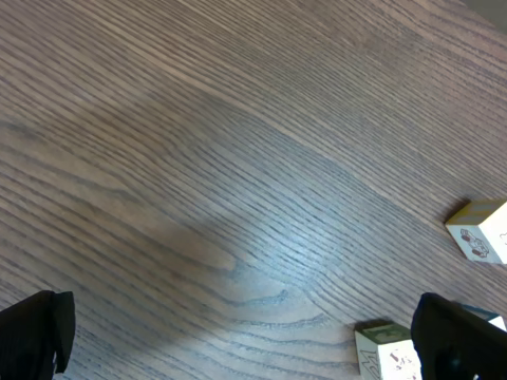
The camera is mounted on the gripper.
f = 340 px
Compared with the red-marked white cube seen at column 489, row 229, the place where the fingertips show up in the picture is lower.
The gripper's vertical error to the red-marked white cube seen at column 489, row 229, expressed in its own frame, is 43 millimeters down.
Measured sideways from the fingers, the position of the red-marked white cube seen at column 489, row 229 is 162 millimeters to the right.
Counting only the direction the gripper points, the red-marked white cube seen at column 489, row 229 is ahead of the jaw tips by 109 millimeters.
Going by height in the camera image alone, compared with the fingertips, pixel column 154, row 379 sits lower.
